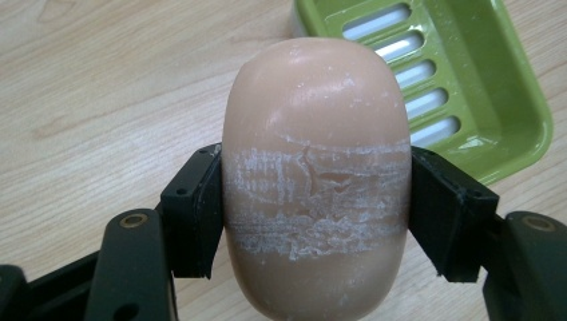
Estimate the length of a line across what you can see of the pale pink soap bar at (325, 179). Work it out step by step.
Physical size ≈ 4.8 cm
Edge pixels: (223, 179), (409, 179)
Size in the image = 409 − 223 = 186 px
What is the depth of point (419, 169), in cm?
7.8
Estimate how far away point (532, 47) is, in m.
0.18
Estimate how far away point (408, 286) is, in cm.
16.4
